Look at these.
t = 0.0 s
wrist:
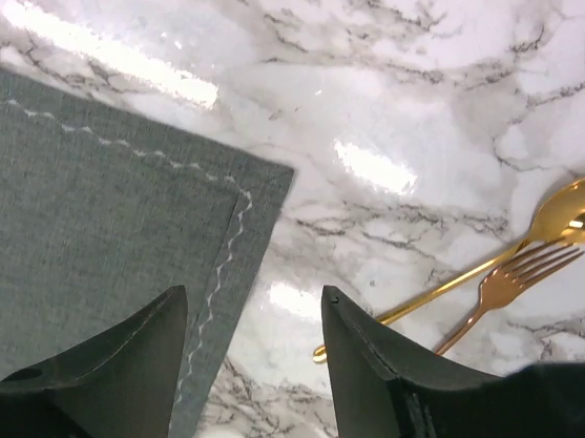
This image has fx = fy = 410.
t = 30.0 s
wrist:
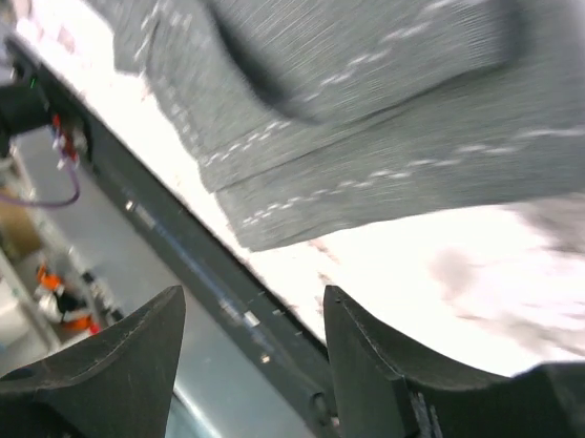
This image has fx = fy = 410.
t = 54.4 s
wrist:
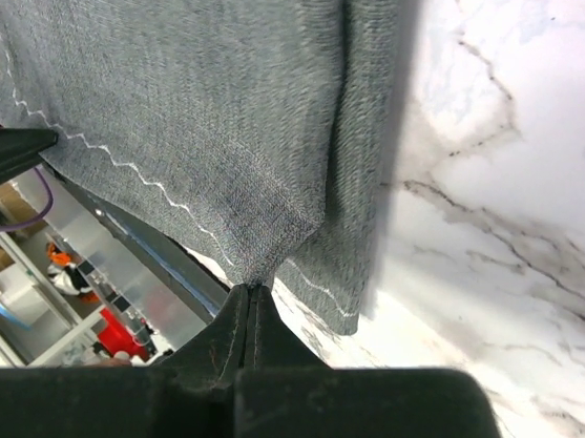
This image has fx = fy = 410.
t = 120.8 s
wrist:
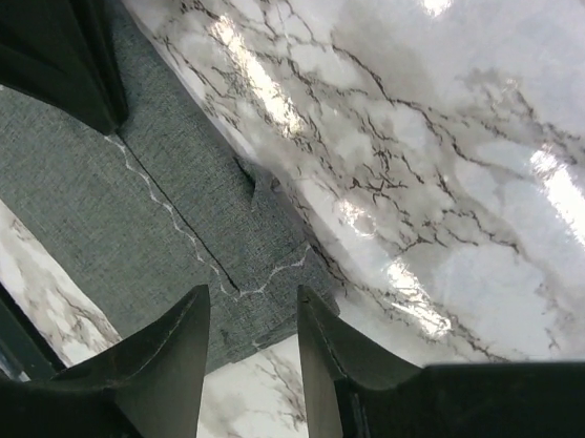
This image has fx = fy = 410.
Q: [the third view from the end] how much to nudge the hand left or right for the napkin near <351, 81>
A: Right: 43 millimetres
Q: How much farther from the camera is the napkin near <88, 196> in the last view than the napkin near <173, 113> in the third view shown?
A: 101 millimetres
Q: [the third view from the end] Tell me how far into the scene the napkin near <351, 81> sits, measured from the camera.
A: 184 millimetres
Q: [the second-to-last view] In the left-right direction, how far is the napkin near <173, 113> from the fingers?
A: Left: 32 millimetres
